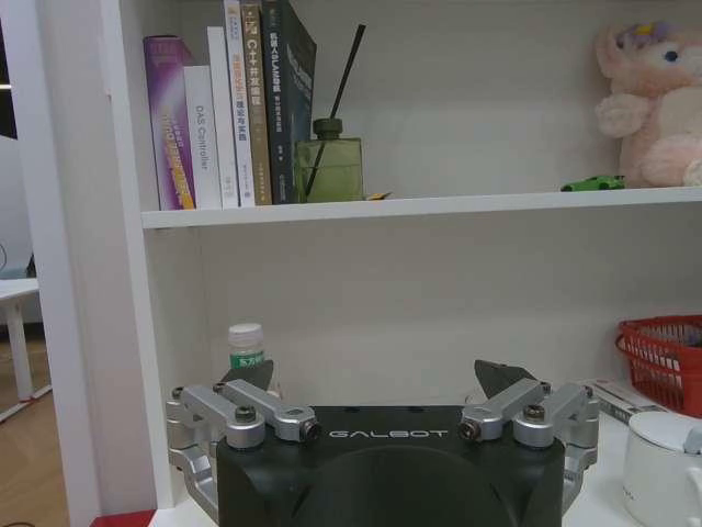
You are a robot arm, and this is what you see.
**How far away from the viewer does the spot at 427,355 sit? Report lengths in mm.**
769

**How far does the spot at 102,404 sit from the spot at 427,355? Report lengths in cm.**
56.8

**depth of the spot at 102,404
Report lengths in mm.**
737

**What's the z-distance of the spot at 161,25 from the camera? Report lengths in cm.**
56.9

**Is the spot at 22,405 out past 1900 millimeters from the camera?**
Yep.

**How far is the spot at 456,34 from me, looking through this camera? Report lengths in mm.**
708

